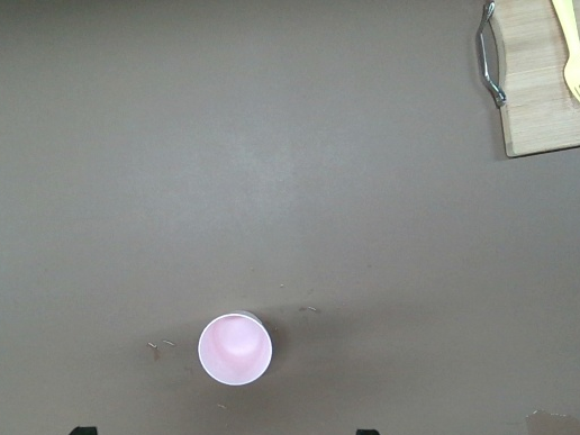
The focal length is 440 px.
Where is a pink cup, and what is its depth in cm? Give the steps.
Location: (234, 345)
Opposite edges: (202, 365), (267, 333)
Apparent size = √((267 - 202)² + (365 - 333)²) = 72 px
Physical size ≈ 8.5 cm
Distance from the camera = focal length × physical size / apparent size = 440 × 8.5 / 72 = 51.9 cm
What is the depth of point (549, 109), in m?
0.50
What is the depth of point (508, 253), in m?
0.52
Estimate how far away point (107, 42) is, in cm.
50.4
